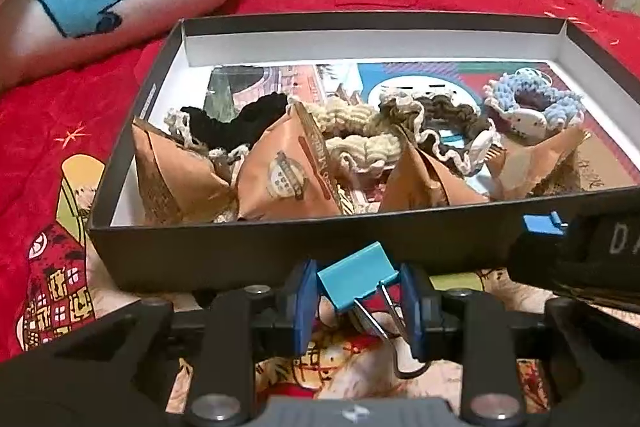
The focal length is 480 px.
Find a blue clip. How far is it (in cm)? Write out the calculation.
Position in the image: (354, 277)
Opposite edges: (346, 257), (369, 294)
Span in pixels = sqrt((369 - 346)^2 + (294 - 257)^2) = 44 px
Physical span ≈ 1.4 cm
Depth = focal length * physical span / span in pixels = 480 * 1.4 / 44 = 15.3 cm
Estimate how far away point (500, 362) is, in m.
0.071
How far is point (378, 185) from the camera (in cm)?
24.1
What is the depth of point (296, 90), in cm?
31.5
